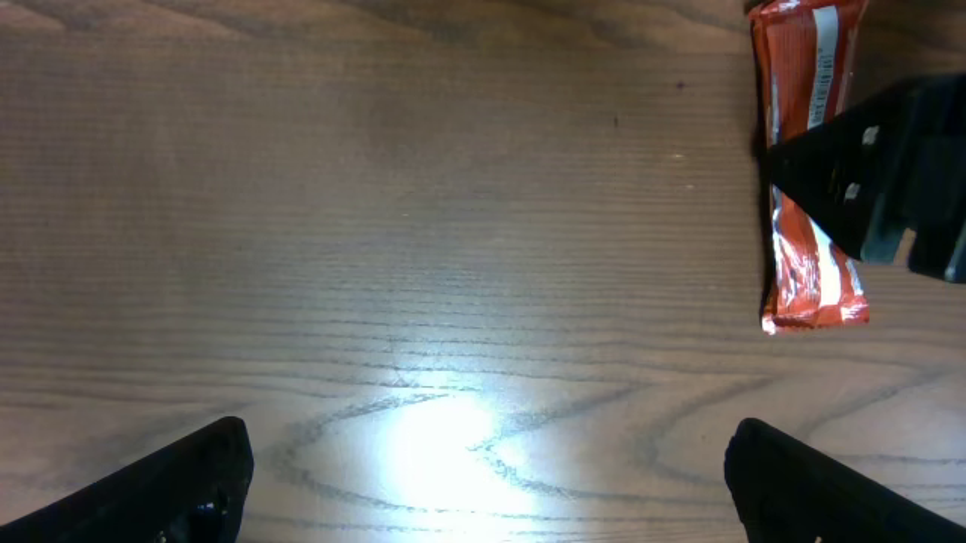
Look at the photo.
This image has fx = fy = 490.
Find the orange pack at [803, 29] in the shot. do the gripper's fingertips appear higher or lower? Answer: lower
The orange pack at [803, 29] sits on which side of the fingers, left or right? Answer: right
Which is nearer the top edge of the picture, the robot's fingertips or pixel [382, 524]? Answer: the robot's fingertips
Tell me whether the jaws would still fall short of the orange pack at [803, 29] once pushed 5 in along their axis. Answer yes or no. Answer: yes
